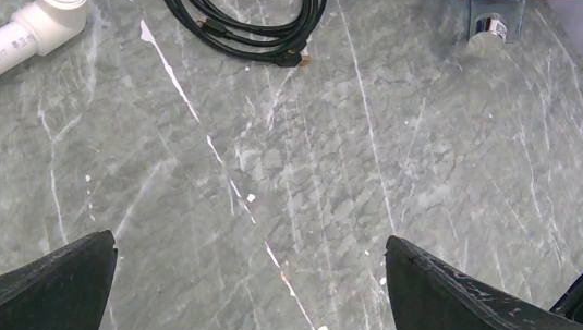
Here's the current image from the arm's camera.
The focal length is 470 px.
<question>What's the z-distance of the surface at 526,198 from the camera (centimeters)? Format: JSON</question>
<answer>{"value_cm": 55.1}</answer>
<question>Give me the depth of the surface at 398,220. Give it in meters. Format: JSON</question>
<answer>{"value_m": 0.453}</answer>
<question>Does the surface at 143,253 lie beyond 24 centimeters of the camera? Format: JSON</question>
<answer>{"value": true}</answer>
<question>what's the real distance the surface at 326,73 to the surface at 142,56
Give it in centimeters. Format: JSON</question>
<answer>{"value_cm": 17.9}</answer>
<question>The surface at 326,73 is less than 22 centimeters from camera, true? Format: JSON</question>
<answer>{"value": false}</answer>
